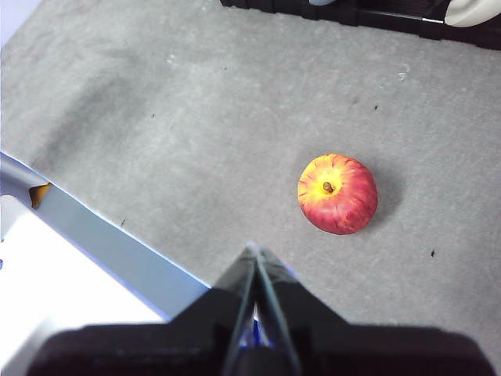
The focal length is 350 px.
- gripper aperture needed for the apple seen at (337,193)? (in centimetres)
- 6.8 centimetres
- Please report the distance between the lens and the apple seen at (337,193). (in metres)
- 0.300 metres
